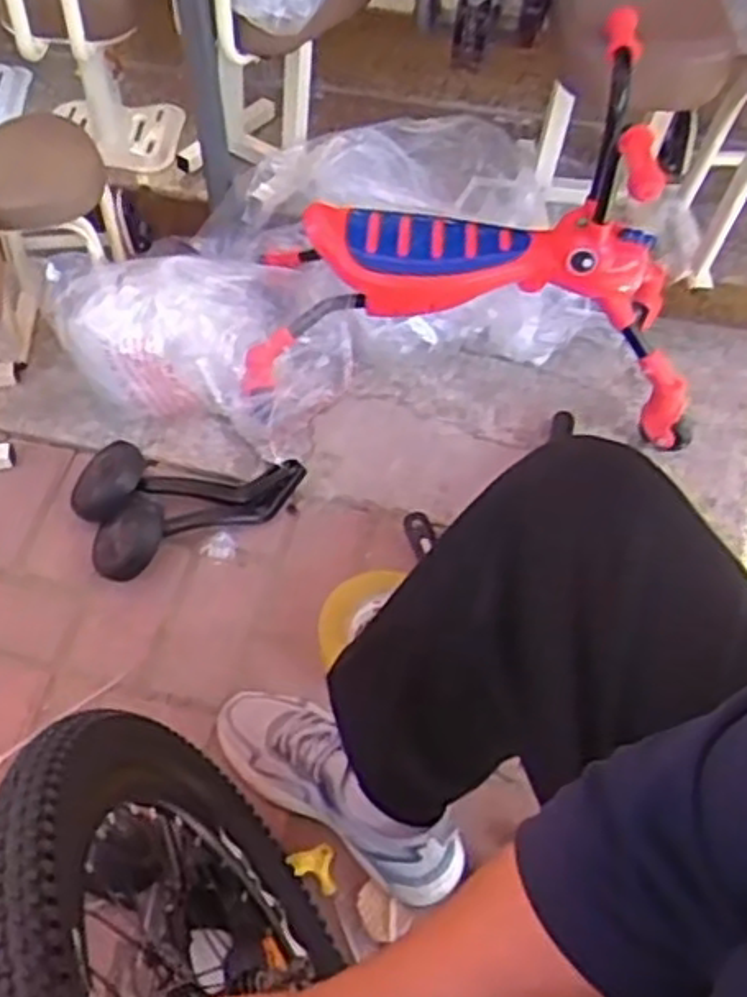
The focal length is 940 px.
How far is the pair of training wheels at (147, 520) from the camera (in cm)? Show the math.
Endpoints: (91, 557), (305, 468)
True size ≈ 29.9 cm
Size in pixels = sqrt((305 - 91)^2 + (557 - 468)^2) = 232 px
Depth = focal length * true size / size in pixels = 940 * 29.9 / 232 = 121.1 cm
